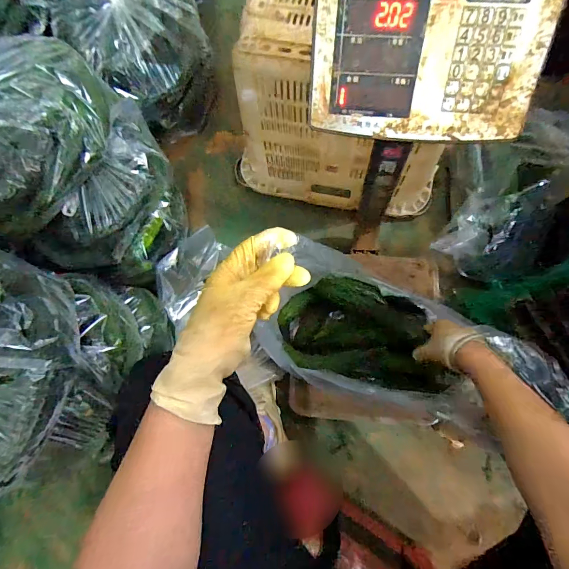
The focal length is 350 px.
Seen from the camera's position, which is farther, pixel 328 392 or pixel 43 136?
pixel 328 392

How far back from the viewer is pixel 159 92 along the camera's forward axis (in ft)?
2.534

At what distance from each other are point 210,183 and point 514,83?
688 mm

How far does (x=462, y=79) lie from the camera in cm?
38.0

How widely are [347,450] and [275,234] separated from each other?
579mm

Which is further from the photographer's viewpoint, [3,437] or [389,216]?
[389,216]

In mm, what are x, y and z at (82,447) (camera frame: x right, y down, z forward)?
(-333, 270, 592)

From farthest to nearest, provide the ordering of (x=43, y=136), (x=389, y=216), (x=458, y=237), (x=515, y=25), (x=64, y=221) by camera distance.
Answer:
1. (x=389, y=216)
2. (x=458, y=237)
3. (x=64, y=221)
4. (x=43, y=136)
5. (x=515, y=25)

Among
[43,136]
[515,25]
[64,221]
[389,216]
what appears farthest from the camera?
[389,216]

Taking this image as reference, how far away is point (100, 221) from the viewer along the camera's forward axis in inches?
25.50

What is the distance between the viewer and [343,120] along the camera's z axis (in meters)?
0.417

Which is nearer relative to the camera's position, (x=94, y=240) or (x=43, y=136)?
(x=43, y=136)

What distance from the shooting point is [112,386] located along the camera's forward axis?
2.019 ft

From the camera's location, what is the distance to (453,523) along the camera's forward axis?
70.8cm

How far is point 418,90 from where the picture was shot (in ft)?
1.284

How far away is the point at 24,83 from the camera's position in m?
0.548

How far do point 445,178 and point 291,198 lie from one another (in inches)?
14.74

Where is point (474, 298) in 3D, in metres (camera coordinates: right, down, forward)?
(0.426, 0.031, 0.777)

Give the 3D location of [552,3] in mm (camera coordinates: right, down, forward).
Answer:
(263, -275, 340)

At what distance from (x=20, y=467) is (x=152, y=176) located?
516mm

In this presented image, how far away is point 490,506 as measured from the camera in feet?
2.268

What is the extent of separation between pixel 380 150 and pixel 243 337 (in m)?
0.390

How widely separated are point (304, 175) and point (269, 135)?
0.428ft
